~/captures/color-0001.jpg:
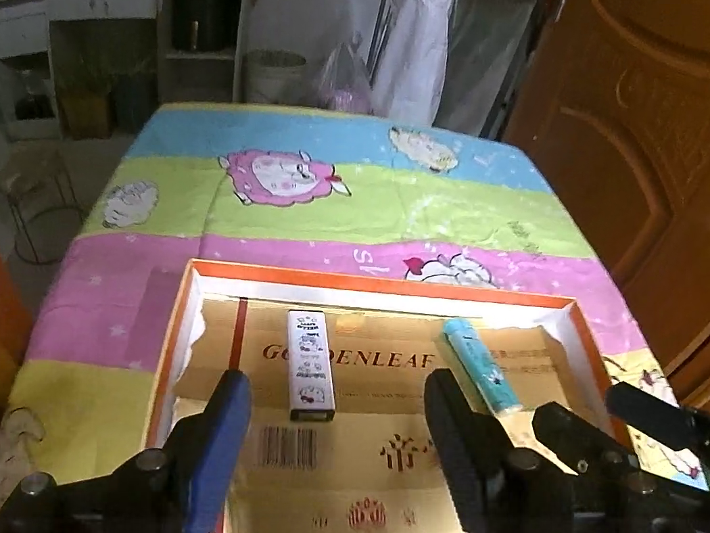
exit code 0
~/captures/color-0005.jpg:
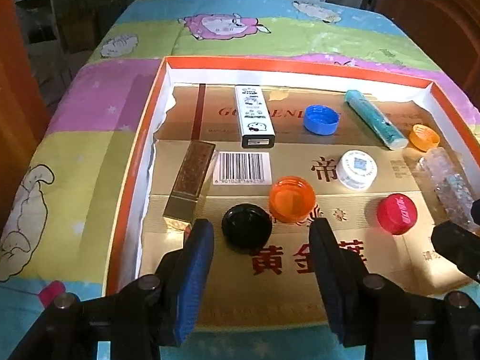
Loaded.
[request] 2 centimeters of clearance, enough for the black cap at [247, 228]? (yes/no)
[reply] no
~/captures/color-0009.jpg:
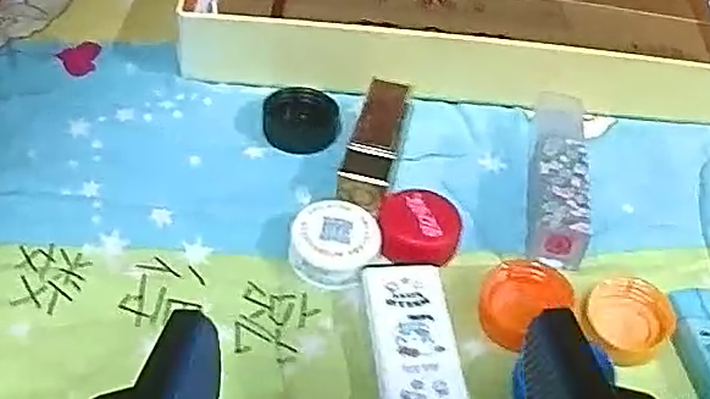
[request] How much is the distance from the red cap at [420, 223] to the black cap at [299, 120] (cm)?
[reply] 6.7 centimeters
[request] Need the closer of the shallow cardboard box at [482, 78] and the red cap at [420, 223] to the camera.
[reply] the red cap
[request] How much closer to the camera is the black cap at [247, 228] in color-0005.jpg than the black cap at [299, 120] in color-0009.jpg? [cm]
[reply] 11.7 centimeters
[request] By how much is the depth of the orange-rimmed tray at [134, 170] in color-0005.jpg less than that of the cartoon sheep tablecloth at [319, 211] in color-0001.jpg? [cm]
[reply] 20.4 centimeters
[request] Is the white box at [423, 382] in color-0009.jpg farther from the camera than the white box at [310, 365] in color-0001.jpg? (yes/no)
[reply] no
